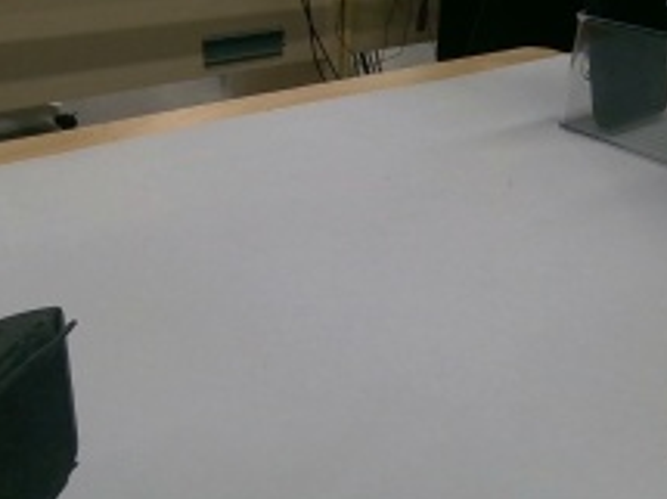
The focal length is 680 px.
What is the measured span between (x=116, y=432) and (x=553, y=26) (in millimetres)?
1366

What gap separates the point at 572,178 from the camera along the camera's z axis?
0.40 m

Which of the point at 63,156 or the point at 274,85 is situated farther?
the point at 274,85

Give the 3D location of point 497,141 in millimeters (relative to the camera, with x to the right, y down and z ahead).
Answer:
(107, -70, 449)

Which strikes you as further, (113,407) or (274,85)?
(274,85)

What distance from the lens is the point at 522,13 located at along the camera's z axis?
142.3cm

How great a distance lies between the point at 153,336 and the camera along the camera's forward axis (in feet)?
0.84

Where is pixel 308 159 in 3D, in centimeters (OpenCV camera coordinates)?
(-1.5, -5.4, 41.3)

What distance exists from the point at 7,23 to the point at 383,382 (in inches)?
52.08

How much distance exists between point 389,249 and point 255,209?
0.08 m

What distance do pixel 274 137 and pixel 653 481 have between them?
1.016 feet

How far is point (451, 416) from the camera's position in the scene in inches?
8.80

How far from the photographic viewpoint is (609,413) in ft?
0.74

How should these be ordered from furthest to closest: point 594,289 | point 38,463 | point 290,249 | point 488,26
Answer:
point 488,26 > point 290,249 > point 594,289 > point 38,463

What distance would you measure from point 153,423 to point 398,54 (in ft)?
5.68

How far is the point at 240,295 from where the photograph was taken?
0.925ft

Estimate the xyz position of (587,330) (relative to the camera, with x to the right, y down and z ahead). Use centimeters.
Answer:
(10.0, 3.2, 26.8)

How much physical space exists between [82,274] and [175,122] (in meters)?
0.25

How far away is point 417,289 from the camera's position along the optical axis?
291 millimetres

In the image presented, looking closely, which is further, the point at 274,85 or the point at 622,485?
the point at 274,85

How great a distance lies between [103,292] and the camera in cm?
28.0

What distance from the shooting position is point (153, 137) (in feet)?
1.43

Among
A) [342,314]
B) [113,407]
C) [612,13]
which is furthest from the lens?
[612,13]
